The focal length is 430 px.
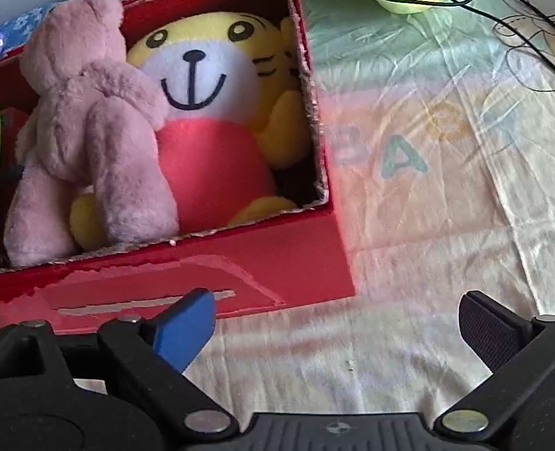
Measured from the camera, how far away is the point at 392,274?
28.6cm

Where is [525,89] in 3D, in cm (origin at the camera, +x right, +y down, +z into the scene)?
(20.9, -11.4, 31.8)

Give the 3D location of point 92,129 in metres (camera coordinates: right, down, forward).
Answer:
(-0.091, -0.044, 0.196)

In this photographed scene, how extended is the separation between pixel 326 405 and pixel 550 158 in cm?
24.5

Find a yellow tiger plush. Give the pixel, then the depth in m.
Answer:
[215, 69], 0.234 m

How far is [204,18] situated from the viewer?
0.25 meters

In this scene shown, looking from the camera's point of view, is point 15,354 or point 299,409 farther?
point 299,409

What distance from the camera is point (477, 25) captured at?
35.7cm

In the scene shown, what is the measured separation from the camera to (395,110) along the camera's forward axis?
1.109ft

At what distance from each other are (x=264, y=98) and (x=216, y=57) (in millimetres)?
37

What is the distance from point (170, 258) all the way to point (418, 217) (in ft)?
0.59

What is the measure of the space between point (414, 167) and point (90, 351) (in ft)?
0.91

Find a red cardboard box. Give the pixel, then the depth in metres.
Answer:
(197, 269), 0.209 metres

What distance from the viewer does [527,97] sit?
31.5cm

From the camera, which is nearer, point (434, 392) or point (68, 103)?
point (68, 103)

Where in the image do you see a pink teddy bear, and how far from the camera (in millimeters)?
(85,122), 201 millimeters

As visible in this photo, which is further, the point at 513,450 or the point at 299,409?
the point at 299,409

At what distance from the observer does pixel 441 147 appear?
31.6 cm

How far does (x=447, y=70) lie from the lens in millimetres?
343

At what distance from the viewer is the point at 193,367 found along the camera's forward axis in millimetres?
290
